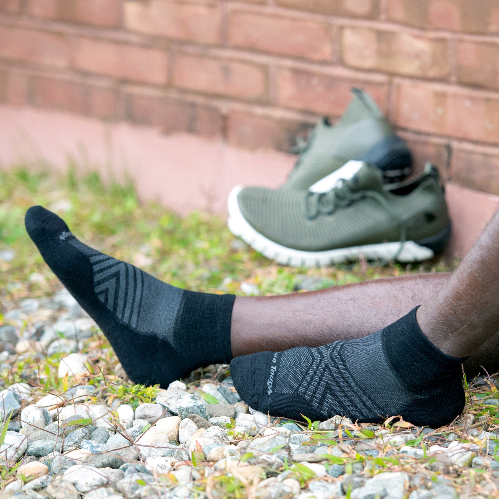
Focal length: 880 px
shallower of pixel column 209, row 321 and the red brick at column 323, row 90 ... pixel column 209, row 321
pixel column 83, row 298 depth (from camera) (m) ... 1.02
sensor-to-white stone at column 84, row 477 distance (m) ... 0.88
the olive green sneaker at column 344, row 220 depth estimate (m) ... 1.32
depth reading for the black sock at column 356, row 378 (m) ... 0.93
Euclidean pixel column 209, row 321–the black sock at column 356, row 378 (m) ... 0.19
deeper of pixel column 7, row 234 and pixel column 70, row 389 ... pixel column 7, row 234
